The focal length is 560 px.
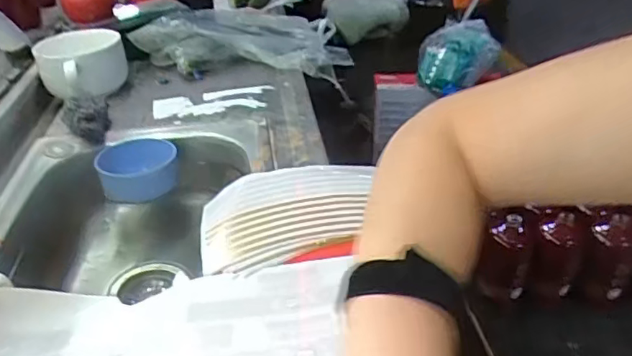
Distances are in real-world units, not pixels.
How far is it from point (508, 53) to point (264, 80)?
1.624 metres

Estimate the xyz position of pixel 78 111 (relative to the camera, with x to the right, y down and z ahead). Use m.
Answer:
(-0.345, -0.097, 0.799)

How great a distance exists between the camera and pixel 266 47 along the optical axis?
41.07 inches

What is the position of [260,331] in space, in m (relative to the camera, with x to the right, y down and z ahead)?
(-0.047, 0.131, 0.470)

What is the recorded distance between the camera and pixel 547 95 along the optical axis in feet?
0.949

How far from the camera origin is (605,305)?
1.025 m

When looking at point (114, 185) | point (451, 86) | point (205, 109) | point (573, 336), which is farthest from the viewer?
point (451, 86)

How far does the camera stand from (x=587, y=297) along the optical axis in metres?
1.025

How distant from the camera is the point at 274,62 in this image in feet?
3.407

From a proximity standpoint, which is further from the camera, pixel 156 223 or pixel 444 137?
pixel 156 223

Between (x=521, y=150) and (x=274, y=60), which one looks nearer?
(x=521, y=150)

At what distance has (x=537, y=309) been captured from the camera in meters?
1.030

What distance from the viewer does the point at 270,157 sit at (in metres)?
0.753

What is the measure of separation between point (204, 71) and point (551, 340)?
30.68 inches

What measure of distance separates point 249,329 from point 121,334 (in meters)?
0.113

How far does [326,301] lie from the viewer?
0.498m

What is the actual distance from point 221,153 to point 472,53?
145.0cm

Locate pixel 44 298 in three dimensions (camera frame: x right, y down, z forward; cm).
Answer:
(-24.5, 10.9, 49.4)

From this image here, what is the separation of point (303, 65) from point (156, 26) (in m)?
0.292

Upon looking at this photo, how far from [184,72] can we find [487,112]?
0.775 m

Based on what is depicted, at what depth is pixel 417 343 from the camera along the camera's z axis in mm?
256

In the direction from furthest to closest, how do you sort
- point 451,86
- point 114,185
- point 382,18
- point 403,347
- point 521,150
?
point 382,18
point 451,86
point 114,185
point 521,150
point 403,347

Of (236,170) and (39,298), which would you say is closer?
(39,298)
